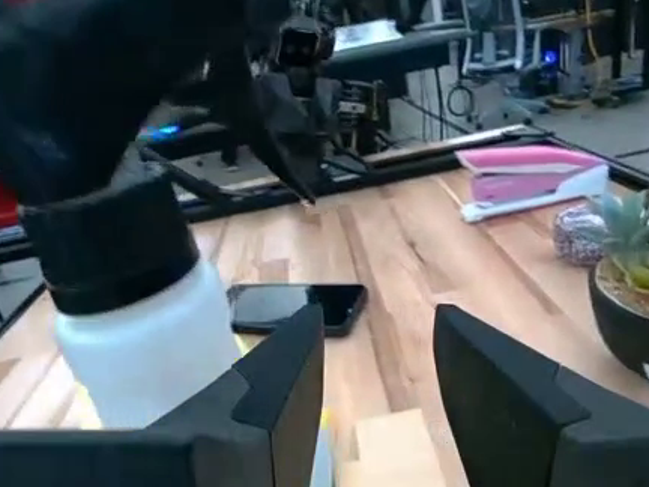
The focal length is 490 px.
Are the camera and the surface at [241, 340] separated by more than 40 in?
No.
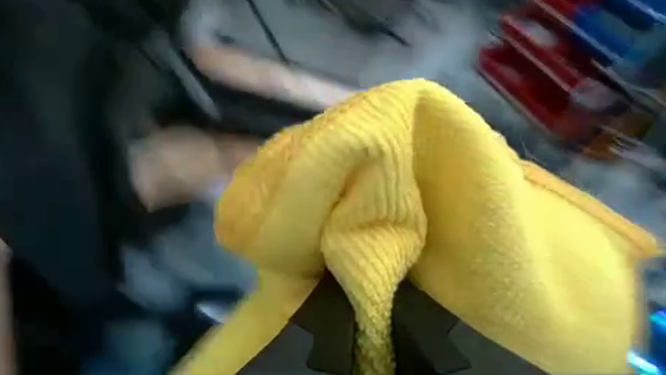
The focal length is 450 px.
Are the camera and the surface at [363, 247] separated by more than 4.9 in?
No.
